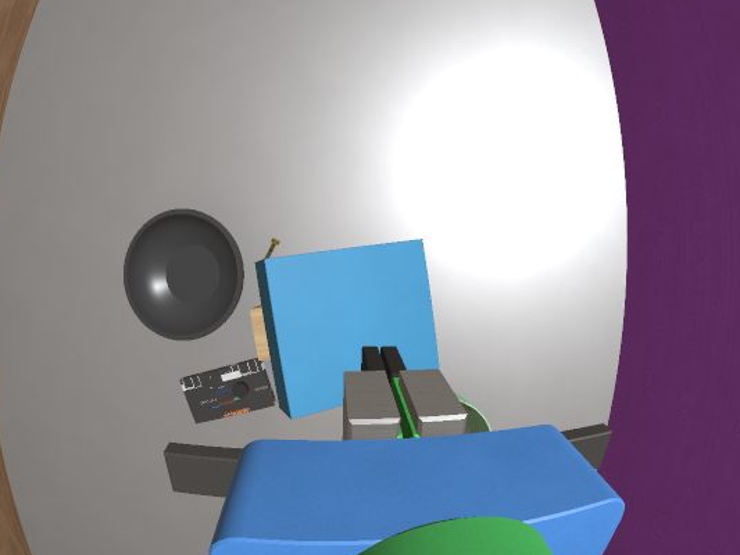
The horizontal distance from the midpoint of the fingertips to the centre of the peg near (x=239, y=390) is 5 in.
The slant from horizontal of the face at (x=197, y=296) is 2 degrees.
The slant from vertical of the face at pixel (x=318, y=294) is 66 degrees.
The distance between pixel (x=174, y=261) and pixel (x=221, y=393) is 5 in.
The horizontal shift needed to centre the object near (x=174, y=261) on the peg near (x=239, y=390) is 5 in.
